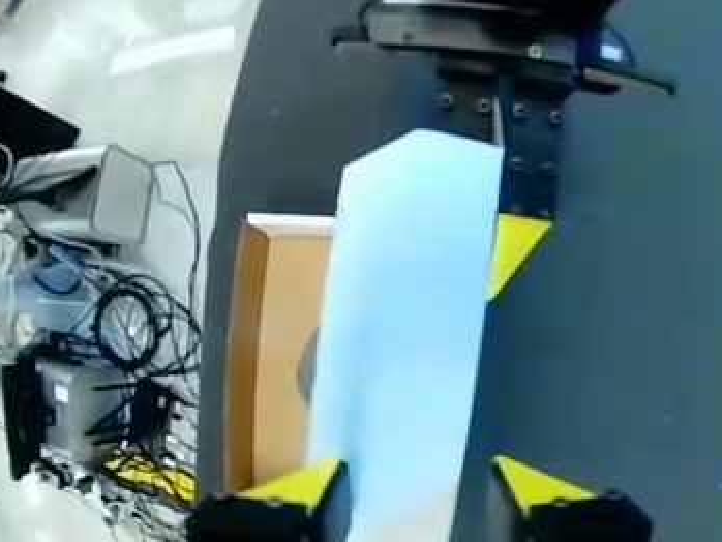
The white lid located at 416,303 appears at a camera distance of 4.6 inches.
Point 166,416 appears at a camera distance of 39.4 inches.
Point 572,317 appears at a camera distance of 10.5 inches.
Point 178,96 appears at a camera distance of 48.5 inches.
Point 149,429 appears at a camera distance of 39.7 inches.
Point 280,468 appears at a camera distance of 11.3 inches.
